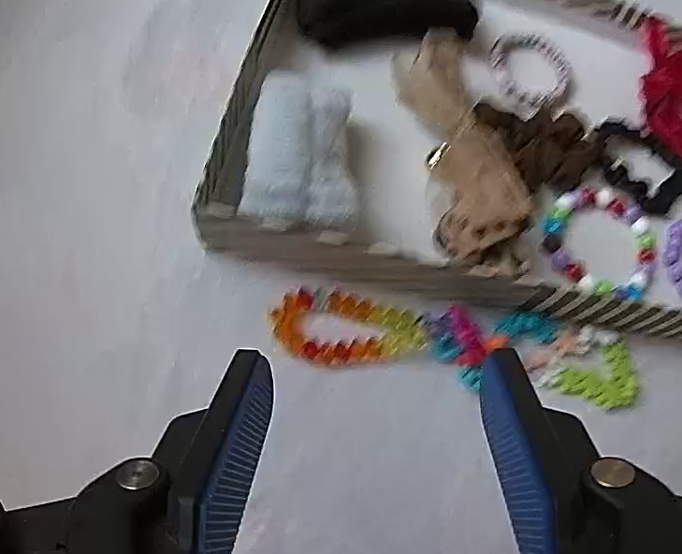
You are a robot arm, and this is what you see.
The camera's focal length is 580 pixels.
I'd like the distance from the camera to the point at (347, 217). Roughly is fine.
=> Around 9 inches
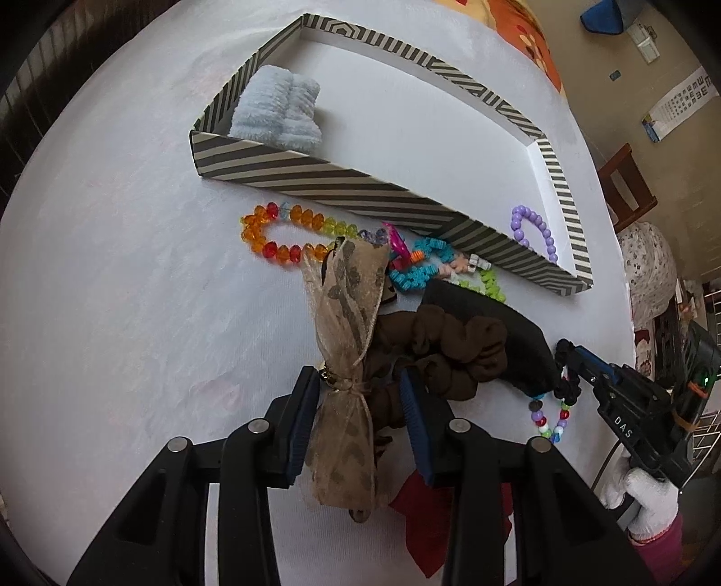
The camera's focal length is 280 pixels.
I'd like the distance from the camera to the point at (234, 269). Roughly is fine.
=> Around 5 inches
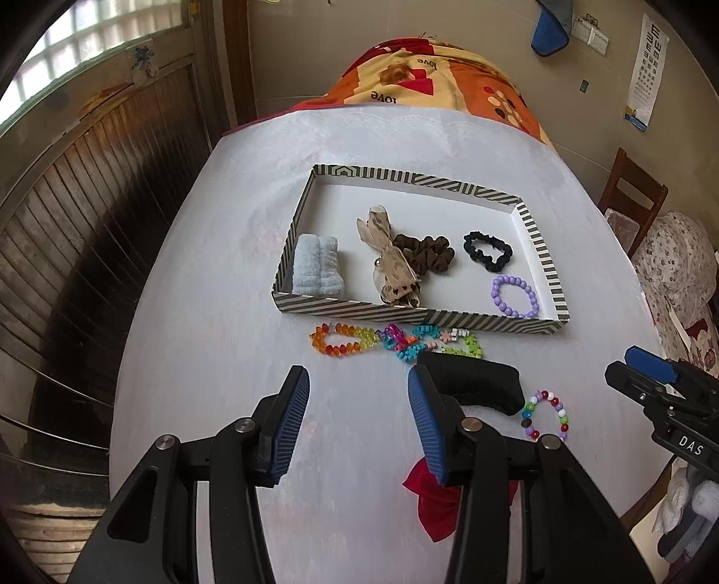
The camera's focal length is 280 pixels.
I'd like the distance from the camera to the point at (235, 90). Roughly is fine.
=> Around 21 inches
